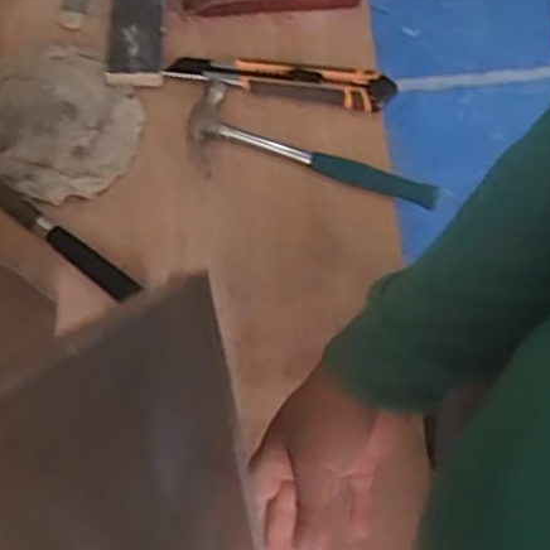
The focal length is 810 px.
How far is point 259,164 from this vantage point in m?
0.794

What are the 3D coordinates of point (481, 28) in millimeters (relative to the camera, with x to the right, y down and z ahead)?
(411, -492, 1604)

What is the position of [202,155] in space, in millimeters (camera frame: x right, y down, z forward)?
(-71, -117, 785)

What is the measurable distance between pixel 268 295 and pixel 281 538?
0.799ft

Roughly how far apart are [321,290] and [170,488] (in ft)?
1.486

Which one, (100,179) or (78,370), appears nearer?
(78,370)

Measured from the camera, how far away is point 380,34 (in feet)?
5.189

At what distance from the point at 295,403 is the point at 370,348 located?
0.081m

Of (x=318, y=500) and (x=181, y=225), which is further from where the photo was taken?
(x=181, y=225)

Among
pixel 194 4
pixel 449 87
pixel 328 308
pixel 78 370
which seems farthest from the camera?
pixel 449 87

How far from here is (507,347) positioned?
0.445 meters

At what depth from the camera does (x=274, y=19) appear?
33.42 inches

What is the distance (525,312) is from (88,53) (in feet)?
1.865

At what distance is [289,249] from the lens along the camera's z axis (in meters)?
0.768

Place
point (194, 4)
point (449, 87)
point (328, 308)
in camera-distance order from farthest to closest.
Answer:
1. point (449, 87)
2. point (194, 4)
3. point (328, 308)

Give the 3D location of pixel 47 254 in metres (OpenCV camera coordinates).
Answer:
(-0.215, -0.020, 0.753)

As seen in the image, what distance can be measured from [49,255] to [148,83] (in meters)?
0.203

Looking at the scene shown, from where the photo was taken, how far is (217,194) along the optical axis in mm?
785

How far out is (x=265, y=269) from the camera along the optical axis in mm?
761

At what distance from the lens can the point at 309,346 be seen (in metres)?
0.734

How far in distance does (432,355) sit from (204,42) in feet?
1.673

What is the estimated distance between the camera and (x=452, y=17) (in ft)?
5.294

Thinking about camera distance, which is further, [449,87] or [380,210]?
[449,87]
